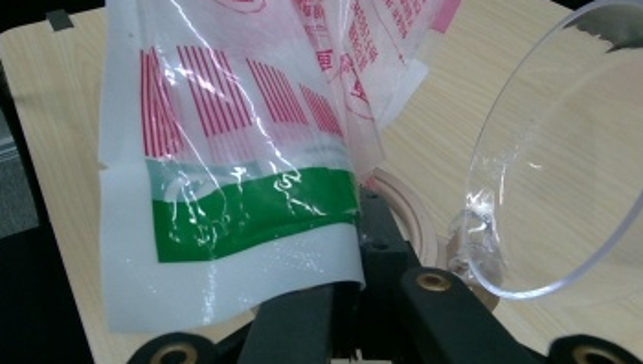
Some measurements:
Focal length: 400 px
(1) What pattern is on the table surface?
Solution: A light wood grain.
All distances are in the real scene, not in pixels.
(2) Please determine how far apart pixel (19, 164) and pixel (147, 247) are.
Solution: The distance of pixel (19, 164) from pixel (147, 247) is about 133.5 cm.
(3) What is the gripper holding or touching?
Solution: The gripper is touching a white plastic packet with red and green printing.
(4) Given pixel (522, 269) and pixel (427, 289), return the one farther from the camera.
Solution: When pixel (522, 269) and pixel (427, 289) are compared by camera distance, the farther is pixel (522, 269).
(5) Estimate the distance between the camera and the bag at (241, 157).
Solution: From the viewpoint of this photo, the bag at (241, 157) is 8.6 cm away.
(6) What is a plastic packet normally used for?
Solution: It is normally used to hold and protect a product.
